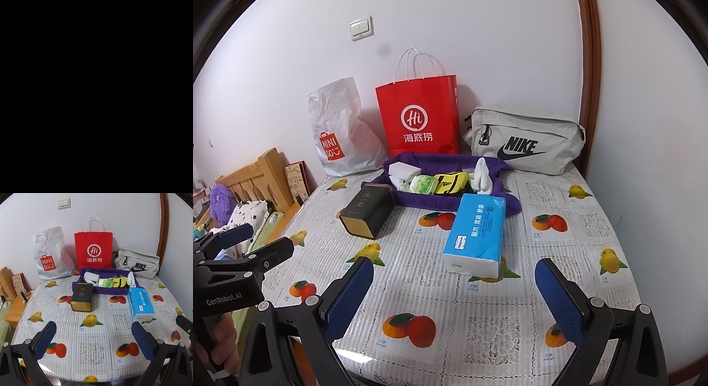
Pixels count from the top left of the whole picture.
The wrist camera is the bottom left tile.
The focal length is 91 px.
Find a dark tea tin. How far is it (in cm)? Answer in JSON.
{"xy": [82, 297], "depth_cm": 35.2}
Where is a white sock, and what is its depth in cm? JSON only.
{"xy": [131, 279], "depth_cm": 46.1}
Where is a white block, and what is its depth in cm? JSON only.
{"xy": [91, 276], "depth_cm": 49.8}
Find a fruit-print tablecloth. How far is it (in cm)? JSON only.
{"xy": [92, 335], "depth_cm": 30.0}
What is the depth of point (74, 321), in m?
0.345
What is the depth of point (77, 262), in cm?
57.6
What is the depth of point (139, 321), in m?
0.334
